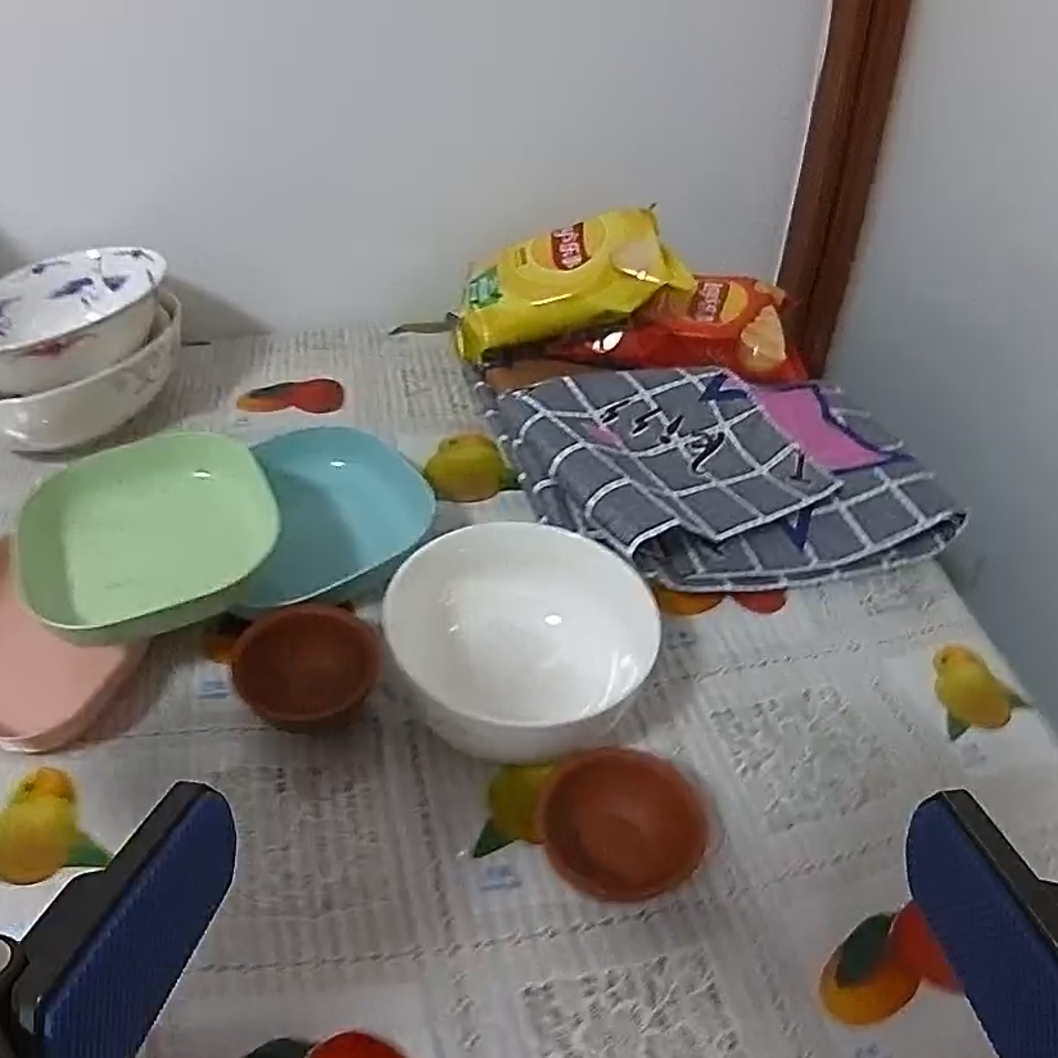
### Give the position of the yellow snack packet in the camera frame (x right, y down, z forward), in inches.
0.0, -8.4, 22.2

